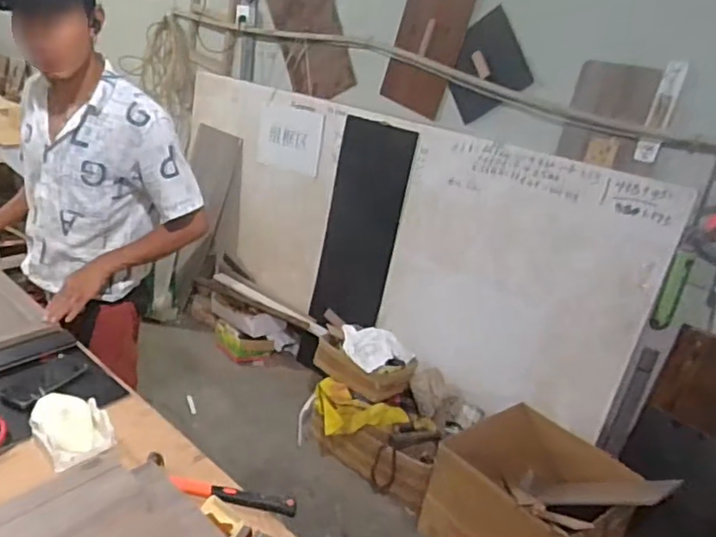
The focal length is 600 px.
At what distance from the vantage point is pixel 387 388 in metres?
2.13

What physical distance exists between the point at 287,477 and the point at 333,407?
0.30m

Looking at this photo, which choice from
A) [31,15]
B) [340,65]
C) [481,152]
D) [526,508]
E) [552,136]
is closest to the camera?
[31,15]

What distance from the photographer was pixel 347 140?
2537 millimetres

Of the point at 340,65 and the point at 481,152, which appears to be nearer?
the point at 481,152

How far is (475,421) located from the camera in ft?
7.18

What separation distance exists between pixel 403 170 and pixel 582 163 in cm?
72.2

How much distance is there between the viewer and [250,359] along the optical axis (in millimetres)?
2871

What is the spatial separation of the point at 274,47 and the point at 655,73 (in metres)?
1.61

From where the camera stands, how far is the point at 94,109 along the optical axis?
4.018 feet

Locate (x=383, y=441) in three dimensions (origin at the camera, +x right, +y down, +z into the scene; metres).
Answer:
(0.079, 0.595, 2.061)

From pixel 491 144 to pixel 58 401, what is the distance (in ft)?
5.32

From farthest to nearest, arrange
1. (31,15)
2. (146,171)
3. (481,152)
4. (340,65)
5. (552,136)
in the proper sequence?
(340,65), (481,152), (552,136), (146,171), (31,15)

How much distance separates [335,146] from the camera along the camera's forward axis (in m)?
2.57

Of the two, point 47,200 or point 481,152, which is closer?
point 47,200

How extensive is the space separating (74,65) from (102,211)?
1.063 feet

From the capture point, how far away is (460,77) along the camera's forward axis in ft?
7.10

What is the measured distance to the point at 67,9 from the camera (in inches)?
42.07

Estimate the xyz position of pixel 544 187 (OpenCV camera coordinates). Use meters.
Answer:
(0.588, -0.260, 2.016)

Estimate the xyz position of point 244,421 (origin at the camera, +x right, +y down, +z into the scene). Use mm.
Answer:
(-476, 632, 2404)

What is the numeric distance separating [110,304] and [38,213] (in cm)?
27.6

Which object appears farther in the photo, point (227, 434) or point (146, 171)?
point (227, 434)

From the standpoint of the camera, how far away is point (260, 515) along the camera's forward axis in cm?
88.7
